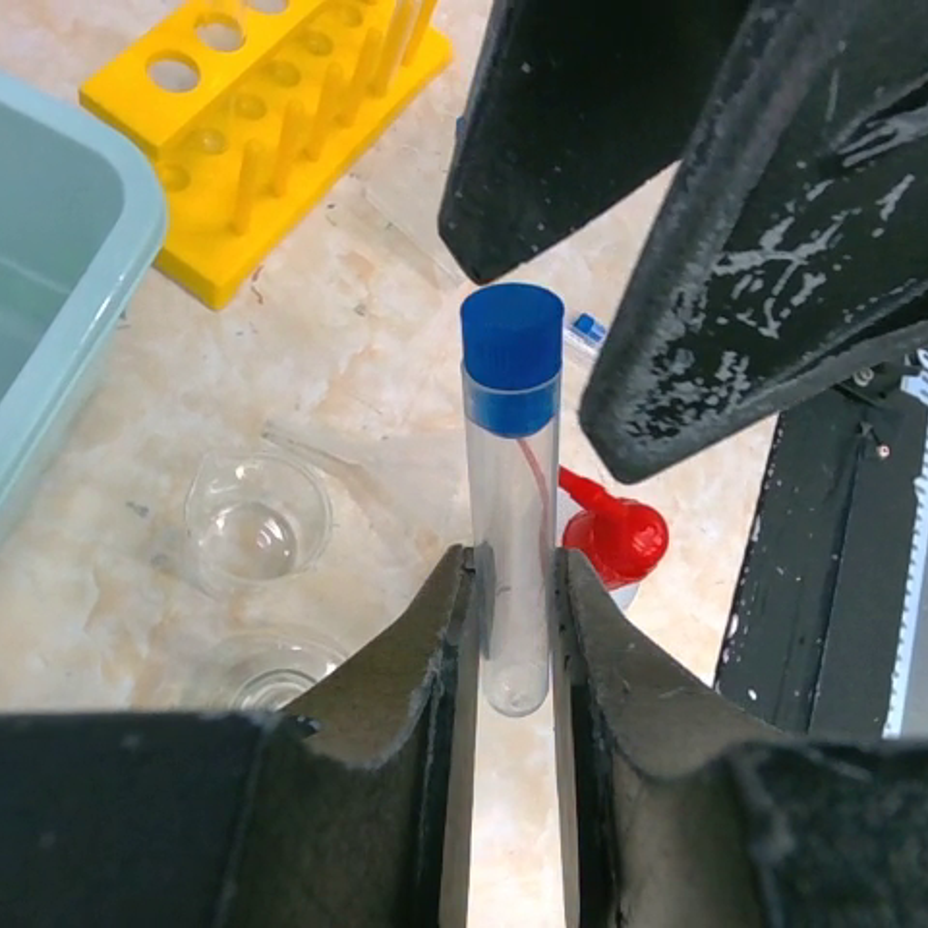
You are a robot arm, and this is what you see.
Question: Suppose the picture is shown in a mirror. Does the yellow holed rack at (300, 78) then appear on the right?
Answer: Yes.

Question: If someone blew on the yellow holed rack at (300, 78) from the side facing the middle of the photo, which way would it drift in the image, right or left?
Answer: Left.

